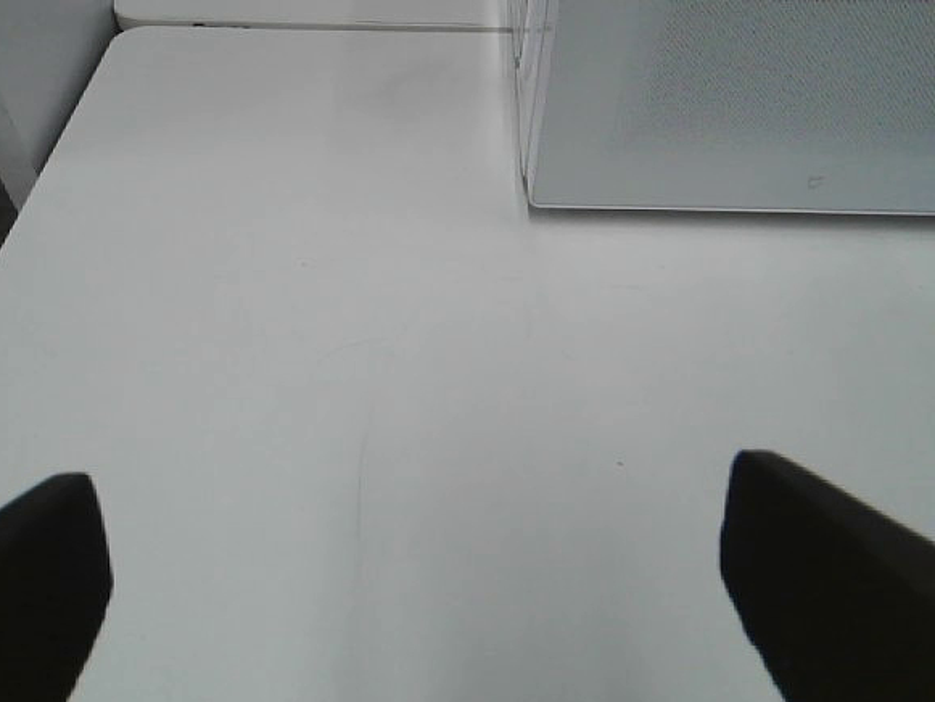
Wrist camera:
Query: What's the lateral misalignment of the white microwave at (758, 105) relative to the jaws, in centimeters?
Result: Right by 20.8 cm
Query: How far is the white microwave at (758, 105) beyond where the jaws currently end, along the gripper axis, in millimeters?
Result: 390 mm
